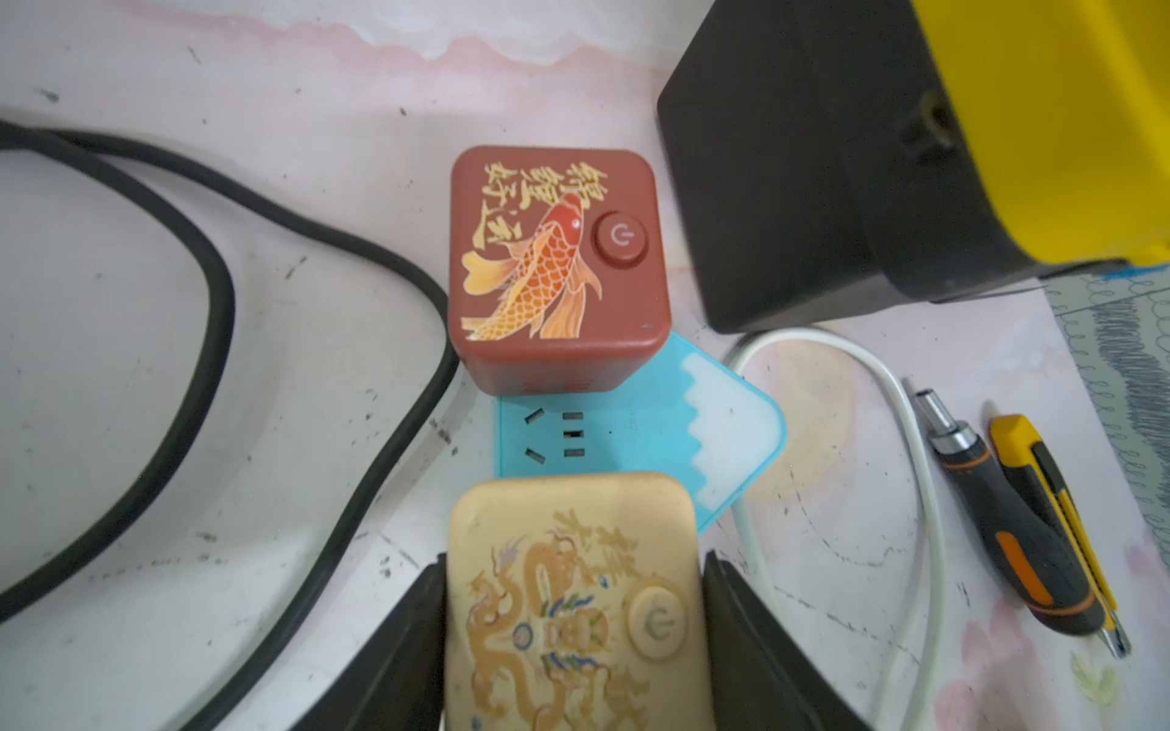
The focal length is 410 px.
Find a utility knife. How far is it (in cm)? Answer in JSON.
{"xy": [1052, 518], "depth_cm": 26.6}
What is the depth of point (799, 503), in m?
0.224
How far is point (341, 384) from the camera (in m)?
0.163
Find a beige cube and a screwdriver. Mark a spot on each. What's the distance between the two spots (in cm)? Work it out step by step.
Beige cube: at (570, 602), depth: about 8.3 cm
Screwdriver: at (1006, 506), depth: about 24.6 cm
Gap across the image: about 26.2 cm
Depth gap = 24.6 - 8.3 = 16.3 cm
Total distance = sqrt(gap across the image^2 + depth gap^2) = sqrt(26.2^2 + 16.3^2) = 30.9 cm
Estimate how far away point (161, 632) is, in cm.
13.0
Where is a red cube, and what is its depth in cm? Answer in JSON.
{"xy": [556, 265], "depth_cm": 10.0}
